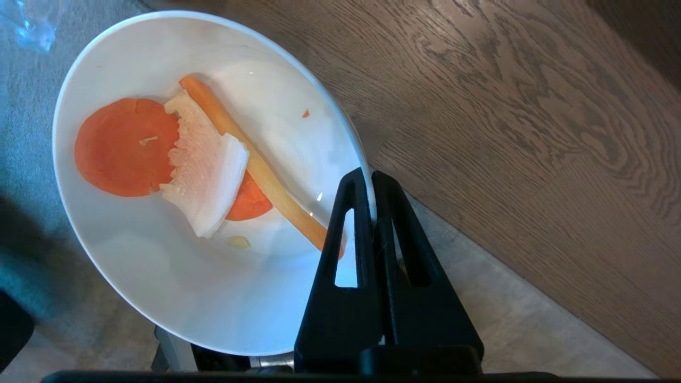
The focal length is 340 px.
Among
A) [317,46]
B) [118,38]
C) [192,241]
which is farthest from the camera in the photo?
[317,46]

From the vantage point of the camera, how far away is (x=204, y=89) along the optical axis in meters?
0.137

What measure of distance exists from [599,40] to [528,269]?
48.0cm

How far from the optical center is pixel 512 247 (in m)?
0.753

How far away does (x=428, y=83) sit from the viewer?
2.030ft

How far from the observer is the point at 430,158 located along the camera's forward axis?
2.234ft

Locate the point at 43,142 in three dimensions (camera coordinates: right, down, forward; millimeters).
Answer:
(-659, -108, 747)

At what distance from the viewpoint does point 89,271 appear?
0.908m

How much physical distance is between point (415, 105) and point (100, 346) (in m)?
1.173

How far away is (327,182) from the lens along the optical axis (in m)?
0.144

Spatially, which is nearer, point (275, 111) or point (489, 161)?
point (275, 111)

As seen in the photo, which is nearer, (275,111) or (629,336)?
(275,111)

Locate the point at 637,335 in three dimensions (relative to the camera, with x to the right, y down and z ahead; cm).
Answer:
(72.5, 35.4, 83.2)

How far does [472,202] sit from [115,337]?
1.091 meters

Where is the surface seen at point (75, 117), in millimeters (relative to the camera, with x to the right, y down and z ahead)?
(-91, -25, 115)

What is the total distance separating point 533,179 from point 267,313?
0.680m

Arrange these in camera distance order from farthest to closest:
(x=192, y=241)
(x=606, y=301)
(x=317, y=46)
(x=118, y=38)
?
(x=606, y=301)
(x=317, y=46)
(x=192, y=241)
(x=118, y=38)

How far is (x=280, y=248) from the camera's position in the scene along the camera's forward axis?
16.3cm

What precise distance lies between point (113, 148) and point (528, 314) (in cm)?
94.2

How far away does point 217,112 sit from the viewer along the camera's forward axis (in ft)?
0.455

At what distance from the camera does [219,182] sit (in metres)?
0.148

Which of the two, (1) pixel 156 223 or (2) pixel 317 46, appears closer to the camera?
(1) pixel 156 223

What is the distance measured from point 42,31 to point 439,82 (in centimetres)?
55.2
